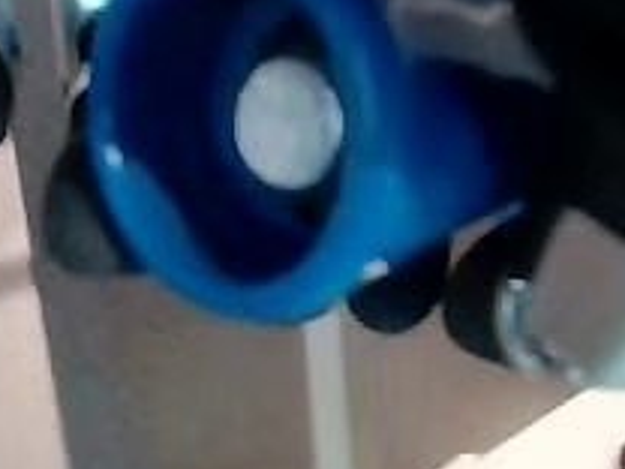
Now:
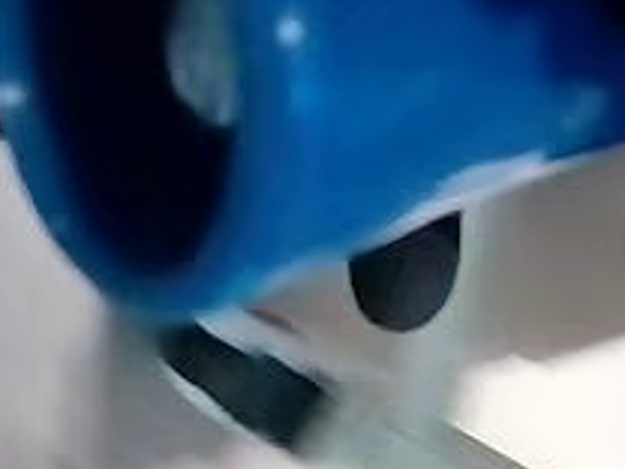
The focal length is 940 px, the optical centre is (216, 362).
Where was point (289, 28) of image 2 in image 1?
moved
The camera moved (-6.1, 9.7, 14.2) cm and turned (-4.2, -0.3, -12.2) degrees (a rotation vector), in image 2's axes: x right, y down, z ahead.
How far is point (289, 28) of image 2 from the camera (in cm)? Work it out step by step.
Match in image 1: it moved, so can't triangulate
Depth by eye ≈ 4.8 cm
